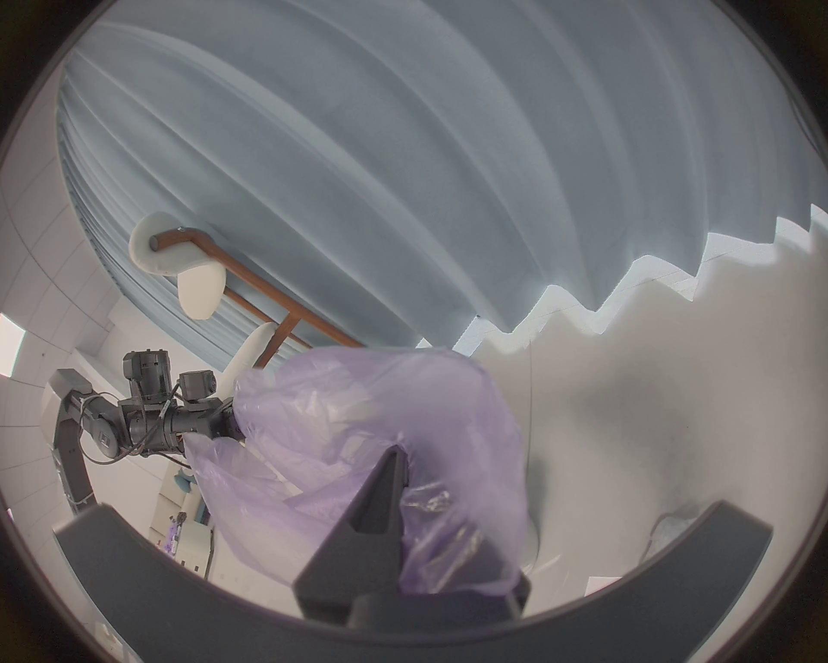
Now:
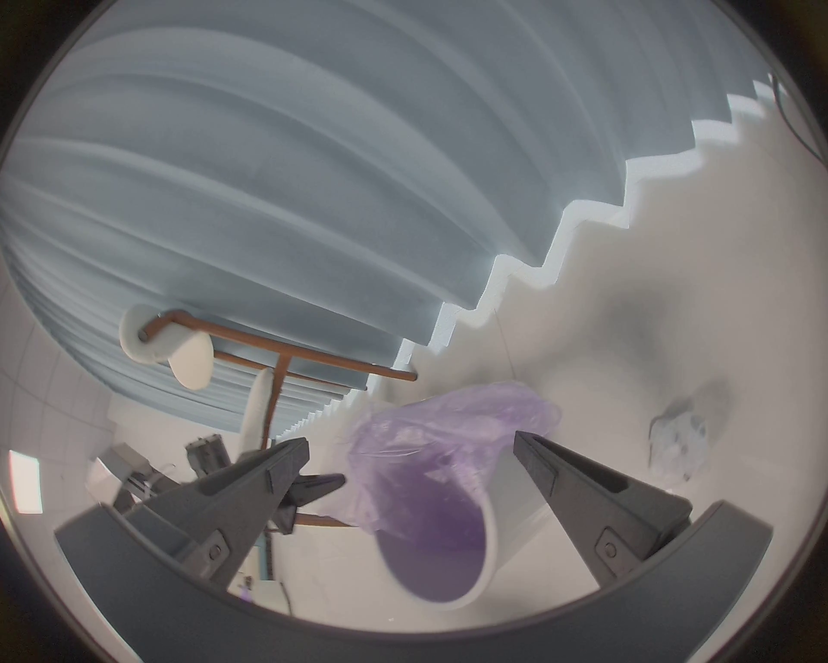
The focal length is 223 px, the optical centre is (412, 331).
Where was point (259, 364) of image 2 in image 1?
[265, 316]
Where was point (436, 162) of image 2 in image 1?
[530, 161]
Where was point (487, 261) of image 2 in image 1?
[539, 288]
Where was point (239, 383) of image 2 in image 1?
[240, 328]
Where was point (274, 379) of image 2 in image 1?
[274, 336]
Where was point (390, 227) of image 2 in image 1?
[453, 215]
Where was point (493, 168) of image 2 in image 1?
[584, 190]
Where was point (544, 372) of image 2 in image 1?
[565, 425]
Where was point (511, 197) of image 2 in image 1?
[590, 227]
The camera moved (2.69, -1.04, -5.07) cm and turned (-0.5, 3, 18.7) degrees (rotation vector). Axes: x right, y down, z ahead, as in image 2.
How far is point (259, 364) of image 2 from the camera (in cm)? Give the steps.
Same point in image 1: (265, 316)
Lens distortion: too large to triangulate
Estimated depth ~ 67.7 cm
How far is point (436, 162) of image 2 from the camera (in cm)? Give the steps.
Same point in image 1: (530, 161)
Lens distortion: too large to triangulate
Estimated depth ~ 28.0 cm
